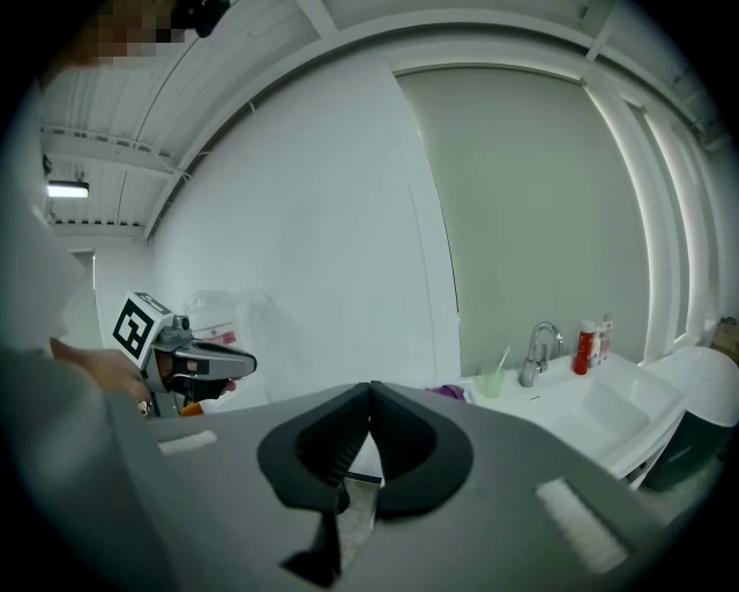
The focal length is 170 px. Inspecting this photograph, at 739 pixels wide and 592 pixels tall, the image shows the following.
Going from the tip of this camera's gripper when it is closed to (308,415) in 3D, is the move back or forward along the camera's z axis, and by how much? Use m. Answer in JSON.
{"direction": "back", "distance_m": 0.047}

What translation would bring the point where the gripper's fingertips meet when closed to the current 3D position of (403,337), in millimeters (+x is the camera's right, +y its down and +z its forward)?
(133, 103, 534)

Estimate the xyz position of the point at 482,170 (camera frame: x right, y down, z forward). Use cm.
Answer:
(50.6, -56.5, 61.2)

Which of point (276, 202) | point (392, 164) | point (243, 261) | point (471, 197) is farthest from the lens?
point (243, 261)

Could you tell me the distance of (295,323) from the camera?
77.4 centimetres

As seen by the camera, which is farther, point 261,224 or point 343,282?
point 261,224

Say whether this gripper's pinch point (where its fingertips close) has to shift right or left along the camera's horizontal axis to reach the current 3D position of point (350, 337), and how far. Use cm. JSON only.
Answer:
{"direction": "left", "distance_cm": 7.3}

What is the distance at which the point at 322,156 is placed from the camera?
652 millimetres

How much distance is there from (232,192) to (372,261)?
103.0 centimetres

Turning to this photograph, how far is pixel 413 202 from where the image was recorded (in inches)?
22.76

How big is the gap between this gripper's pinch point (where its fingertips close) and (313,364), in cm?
76.3

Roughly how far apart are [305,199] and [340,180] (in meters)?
0.177

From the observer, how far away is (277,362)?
2.747 ft

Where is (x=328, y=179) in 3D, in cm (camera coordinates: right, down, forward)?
(-17.6, -49.2, 65.6)

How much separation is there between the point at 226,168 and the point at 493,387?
188.5cm

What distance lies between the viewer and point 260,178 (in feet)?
2.496

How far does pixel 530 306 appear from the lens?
0.613 meters

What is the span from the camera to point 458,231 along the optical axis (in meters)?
0.674

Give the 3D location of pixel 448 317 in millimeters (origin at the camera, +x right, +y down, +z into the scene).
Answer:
(278, 77, 587)

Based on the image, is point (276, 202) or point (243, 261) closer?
point (276, 202)

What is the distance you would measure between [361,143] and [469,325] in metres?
0.903

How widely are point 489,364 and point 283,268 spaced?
3.449 feet

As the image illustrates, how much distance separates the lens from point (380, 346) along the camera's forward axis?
670mm

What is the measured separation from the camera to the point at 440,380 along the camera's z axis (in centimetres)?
61.4

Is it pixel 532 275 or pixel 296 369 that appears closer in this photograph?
pixel 532 275

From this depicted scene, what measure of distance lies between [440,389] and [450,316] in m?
0.270

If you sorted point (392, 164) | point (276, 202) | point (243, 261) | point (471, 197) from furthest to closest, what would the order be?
1. point (243, 261)
2. point (276, 202)
3. point (471, 197)
4. point (392, 164)
